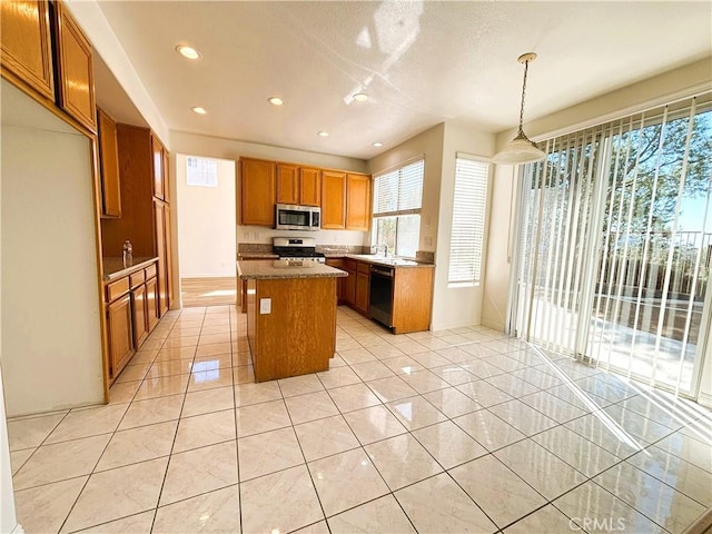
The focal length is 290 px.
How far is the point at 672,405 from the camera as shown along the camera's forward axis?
2271 mm

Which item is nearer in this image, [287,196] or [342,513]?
[342,513]

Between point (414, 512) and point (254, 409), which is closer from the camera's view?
point (414, 512)

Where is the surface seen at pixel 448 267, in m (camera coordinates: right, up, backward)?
(1.25, -0.01, -3.90)

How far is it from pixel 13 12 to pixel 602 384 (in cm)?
446

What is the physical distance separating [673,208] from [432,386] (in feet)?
8.04

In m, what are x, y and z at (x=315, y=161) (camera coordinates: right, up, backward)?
(-0.73, 1.88, -5.20)

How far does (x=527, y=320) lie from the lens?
11.6 feet

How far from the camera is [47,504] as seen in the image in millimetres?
1298

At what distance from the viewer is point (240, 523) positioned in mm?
1252

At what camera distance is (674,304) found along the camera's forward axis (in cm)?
238

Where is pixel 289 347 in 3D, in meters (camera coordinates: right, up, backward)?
(-0.58, -0.70, -2.53)

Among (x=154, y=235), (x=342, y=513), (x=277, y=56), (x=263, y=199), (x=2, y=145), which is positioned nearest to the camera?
(x=342, y=513)

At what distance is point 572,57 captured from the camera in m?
2.22

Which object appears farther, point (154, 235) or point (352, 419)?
point (154, 235)

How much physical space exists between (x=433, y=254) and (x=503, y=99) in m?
1.83

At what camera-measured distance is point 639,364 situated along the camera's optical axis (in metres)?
2.62

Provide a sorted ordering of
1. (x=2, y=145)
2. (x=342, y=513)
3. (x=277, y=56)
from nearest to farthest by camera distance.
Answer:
1. (x=342, y=513)
2. (x=2, y=145)
3. (x=277, y=56)

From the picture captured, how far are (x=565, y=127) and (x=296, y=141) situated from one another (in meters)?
3.53

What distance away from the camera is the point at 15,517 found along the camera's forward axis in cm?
113

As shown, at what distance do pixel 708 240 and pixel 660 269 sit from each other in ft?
1.12

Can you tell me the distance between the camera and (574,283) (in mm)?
3016

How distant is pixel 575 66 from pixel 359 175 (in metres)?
3.42
